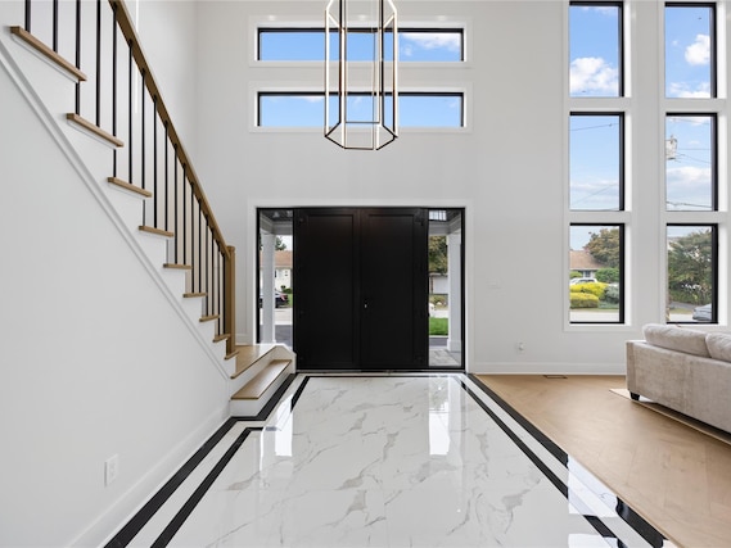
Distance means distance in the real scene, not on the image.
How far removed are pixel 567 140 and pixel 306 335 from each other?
14.8ft

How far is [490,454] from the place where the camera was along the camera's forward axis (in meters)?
2.82

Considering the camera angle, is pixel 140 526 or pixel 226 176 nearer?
pixel 140 526

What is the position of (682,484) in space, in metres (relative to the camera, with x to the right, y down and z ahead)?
(1.97, 1.31, 2.44)

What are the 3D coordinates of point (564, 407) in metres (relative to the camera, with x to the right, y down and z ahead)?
(2.02, 1.35, 3.98)

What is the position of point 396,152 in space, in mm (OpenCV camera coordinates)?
(426, -1692, 5414)

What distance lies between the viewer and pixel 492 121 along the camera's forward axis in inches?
214

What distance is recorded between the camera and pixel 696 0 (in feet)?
18.2

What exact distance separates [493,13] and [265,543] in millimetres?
6410

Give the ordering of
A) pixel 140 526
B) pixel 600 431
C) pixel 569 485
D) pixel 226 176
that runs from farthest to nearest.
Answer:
pixel 226 176 → pixel 600 431 → pixel 569 485 → pixel 140 526

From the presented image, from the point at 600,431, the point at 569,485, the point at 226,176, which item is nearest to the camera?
the point at 569,485

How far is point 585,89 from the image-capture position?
5.61 meters

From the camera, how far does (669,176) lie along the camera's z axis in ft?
18.4

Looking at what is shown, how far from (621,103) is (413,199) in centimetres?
322

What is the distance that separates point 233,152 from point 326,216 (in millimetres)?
1568

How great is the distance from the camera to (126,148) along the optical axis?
12.6 ft

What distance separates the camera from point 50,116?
4.96 ft

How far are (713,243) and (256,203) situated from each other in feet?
21.3

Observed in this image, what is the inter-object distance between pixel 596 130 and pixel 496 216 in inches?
78.0

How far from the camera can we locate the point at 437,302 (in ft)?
18.6

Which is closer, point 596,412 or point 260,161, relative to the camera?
point 596,412

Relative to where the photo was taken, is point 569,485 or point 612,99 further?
point 612,99

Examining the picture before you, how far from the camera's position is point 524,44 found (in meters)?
5.41
